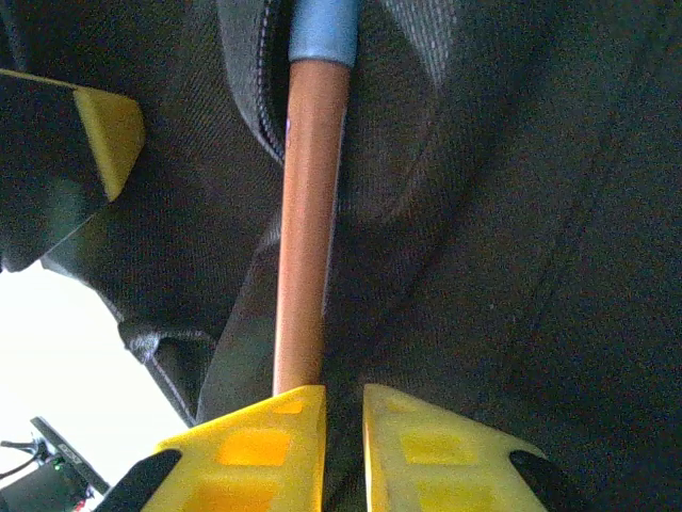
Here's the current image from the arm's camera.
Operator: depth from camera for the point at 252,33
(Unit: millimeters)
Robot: Roughly 89 millimeters from the viewpoint.
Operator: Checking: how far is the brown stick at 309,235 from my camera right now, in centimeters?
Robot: Close to 9.2 centimeters.
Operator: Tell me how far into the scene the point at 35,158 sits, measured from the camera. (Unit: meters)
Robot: Close to 0.118 meters.
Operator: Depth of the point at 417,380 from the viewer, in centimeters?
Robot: Roughly 11.1 centimeters from the viewpoint.
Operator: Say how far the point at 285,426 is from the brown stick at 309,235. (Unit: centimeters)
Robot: Somewhere around 3.9 centimeters.
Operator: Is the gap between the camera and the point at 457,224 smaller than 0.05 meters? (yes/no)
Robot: no
